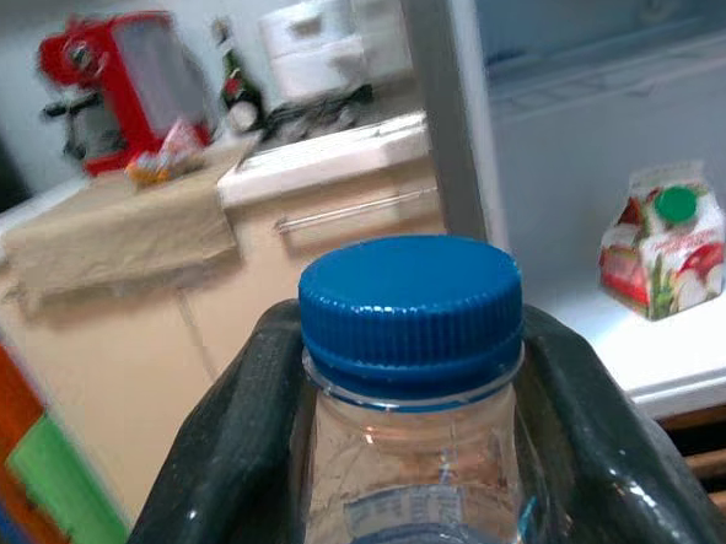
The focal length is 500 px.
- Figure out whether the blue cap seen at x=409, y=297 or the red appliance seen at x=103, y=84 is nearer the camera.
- The blue cap
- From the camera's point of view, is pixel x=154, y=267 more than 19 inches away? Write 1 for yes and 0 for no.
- 1
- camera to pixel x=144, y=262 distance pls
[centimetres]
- 71.2 centimetres
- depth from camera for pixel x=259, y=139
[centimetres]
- 89.2 centimetres
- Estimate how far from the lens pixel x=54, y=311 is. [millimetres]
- 757 millimetres
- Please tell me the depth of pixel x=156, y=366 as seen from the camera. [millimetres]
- 798 millimetres
